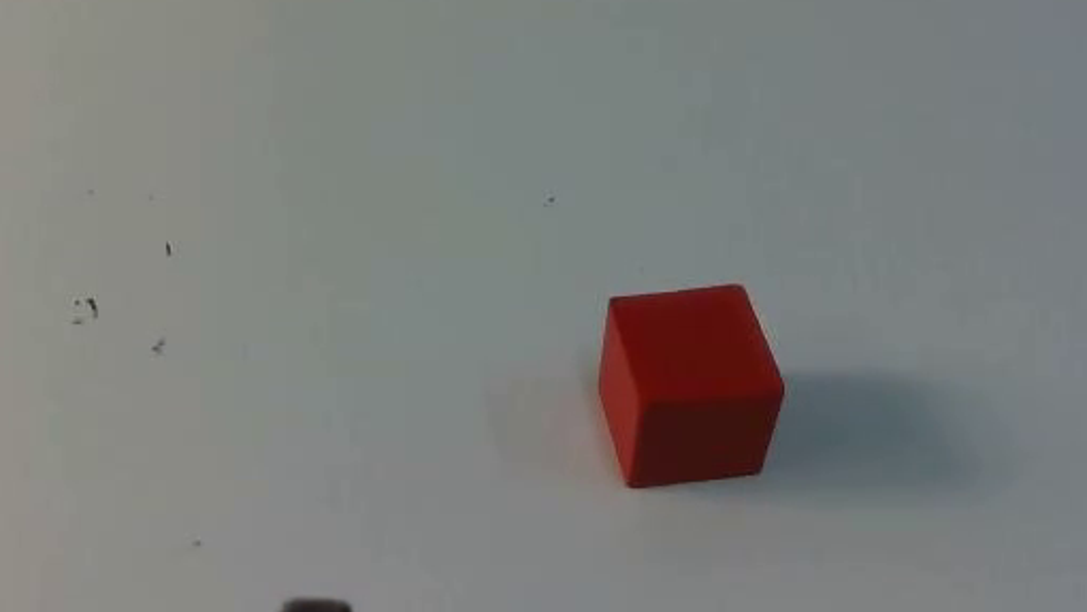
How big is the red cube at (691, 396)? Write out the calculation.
Real span ≈ 6.8 cm
Opposite edges: (680, 290), (701, 480)
Span in the image = sqrt((701 - 680)^2 + (480 - 290)^2) = 191 px
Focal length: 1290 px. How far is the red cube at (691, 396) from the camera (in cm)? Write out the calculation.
Depth = focal length * real span / span in the image = 1290 * 6.8 / 191 = 45.9 cm
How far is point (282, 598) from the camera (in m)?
0.439
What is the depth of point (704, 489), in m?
0.463
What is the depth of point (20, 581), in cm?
44.8
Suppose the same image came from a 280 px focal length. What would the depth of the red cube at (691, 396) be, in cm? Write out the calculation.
Depth = focal length * real span / span in the image = 280 * 6.8 / 191 = 10.0 cm
